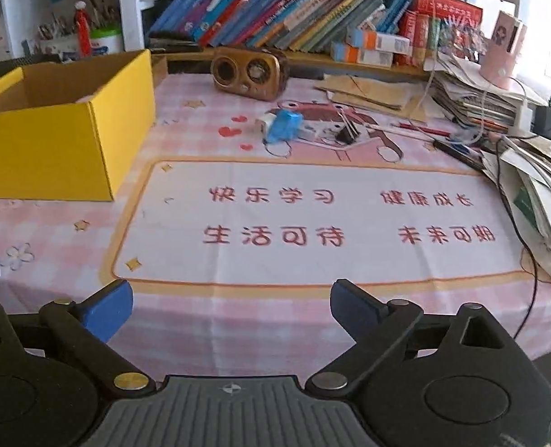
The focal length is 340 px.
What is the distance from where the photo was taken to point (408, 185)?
414 millimetres

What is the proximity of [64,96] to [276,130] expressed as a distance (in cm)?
35.1

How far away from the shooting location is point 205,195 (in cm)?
36.3

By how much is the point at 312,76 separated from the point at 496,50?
445 millimetres

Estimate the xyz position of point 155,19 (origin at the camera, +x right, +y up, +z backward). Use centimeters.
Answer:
(-28.2, 50.4, -68.4)

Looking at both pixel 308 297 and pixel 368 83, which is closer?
pixel 308 297

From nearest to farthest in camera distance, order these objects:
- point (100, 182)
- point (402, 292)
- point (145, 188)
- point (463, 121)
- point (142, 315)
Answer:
point (142, 315)
point (402, 292)
point (100, 182)
point (145, 188)
point (463, 121)

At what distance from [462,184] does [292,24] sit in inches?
21.56

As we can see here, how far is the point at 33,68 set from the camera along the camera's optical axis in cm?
40.2

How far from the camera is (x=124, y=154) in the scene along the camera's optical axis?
36.7 cm

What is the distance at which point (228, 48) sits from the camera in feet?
1.789

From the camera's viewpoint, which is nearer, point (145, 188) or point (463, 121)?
point (145, 188)

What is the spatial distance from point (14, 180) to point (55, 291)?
0.168 m

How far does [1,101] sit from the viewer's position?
14.18 inches

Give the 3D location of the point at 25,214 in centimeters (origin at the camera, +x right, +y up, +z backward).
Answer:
(-28.4, 0.7, -30.9)

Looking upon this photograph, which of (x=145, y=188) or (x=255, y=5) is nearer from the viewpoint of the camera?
(x=145, y=188)

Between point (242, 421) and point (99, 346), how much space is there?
38 millimetres

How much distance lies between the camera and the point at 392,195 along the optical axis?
392mm

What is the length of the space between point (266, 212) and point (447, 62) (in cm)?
62.1

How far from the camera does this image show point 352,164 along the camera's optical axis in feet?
1.435

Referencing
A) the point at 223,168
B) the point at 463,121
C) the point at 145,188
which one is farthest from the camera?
the point at 463,121

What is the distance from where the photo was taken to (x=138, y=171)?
0.387 m

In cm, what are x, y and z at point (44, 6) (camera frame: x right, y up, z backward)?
(-71.3, 69.1, -71.4)
